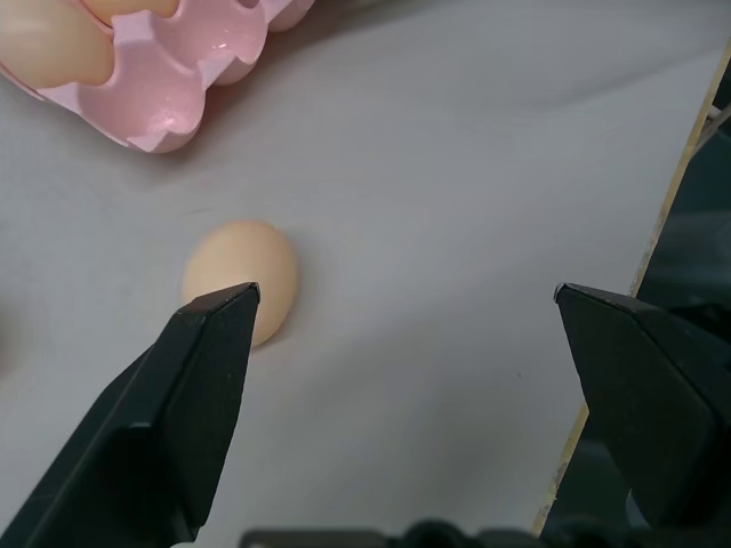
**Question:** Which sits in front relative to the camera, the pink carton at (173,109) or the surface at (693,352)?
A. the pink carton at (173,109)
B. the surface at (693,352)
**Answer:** B

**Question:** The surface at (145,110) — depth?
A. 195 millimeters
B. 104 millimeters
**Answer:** A

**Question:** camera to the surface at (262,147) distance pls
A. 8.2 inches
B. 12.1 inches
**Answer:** A

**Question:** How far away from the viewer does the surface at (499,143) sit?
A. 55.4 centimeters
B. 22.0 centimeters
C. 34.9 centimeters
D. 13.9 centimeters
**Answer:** B

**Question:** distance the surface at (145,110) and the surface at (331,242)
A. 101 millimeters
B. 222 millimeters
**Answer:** A

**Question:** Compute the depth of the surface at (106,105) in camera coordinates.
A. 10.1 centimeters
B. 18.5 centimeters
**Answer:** B

